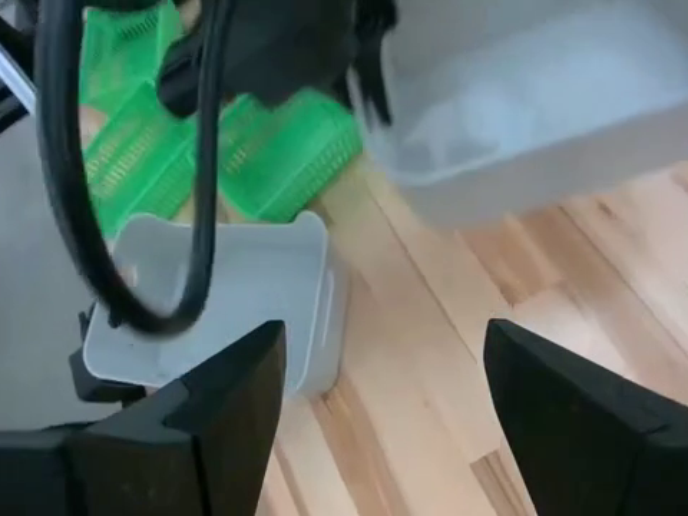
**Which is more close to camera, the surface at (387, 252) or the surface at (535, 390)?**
The surface at (535, 390).

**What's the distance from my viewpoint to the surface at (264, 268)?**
44.1 cm.

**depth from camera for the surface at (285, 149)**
47.8 cm.

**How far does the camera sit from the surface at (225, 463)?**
6.7 cm.

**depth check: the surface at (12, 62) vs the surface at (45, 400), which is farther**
The surface at (45, 400).

